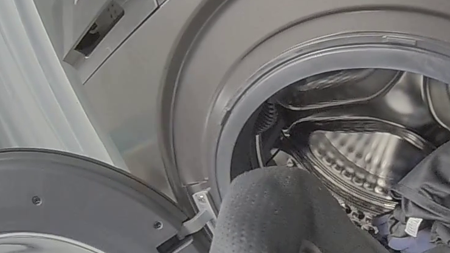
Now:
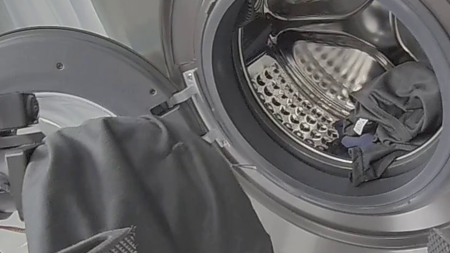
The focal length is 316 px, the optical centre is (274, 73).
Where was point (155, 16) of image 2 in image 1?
[153, 128]
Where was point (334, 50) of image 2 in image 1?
[358, 138]
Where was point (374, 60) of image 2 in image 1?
[408, 142]
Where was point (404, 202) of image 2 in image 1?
out of view
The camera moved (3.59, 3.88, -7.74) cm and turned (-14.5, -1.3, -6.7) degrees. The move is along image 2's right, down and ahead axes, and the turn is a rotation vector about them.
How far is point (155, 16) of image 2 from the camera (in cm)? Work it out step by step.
In image 1: (153, 128)
Lens distortion: too large to triangulate
Estimated depth ≈ 42.3 cm
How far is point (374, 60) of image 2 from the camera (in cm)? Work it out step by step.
In image 1: (408, 142)
Lens distortion: too large to triangulate
Estimated depth ≈ 58.8 cm
